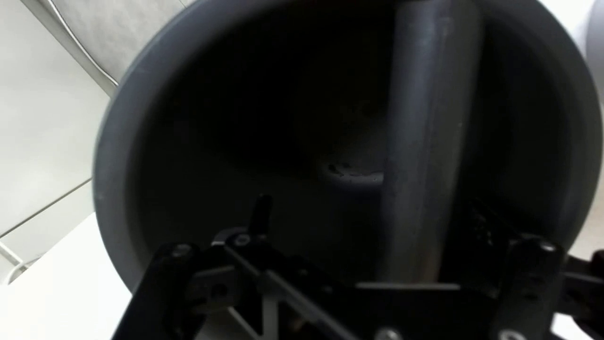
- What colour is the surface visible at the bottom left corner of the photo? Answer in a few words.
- White
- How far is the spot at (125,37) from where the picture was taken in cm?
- 119.4 centimetres
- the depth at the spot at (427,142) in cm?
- 11.3 centimetres
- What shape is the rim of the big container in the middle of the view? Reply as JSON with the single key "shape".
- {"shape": "round"}
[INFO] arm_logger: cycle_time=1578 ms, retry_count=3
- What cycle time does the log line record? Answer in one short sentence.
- The log line records a cycle time of 1578 ms.
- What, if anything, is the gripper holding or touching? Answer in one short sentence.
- The gripper is right up against a dark round container, but it isn't clear whether it is holding or touching it.
